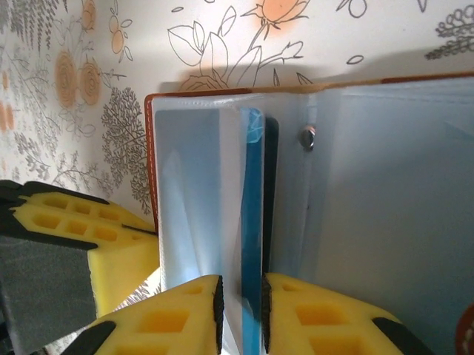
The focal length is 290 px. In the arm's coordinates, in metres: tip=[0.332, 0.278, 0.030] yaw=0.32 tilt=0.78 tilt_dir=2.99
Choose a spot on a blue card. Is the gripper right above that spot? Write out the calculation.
Blue card: at (252, 207)
Spot straight below the gripper: (253, 281)
Offset right in the image ≈ 0.001 m
Offset up in the image ≈ 0.025 m
Image right, in the arm's axes = (cos(yaw), sin(yaw)) = (cos(0.32), sin(0.32)) = (0.949, 0.315)
Image up, in the arm's axes = (-sin(yaw), cos(yaw)) = (-0.315, 0.949)
Move = offset right × image right + offset up × image up = 0.001 × (0.949, 0.315) + 0.025 × (-0.315, 0.949) = (-0.007, 0.024) m
Goal = tip + move = (0.332, 0.278) + (-0.007, 0.024) = (0.325, 0.302) m
Distance to move = √((-0.007)² + 0.024²) = 0.025 m
Lined up (within 0.02 m)? 0.025 ≥ 0.02, so no
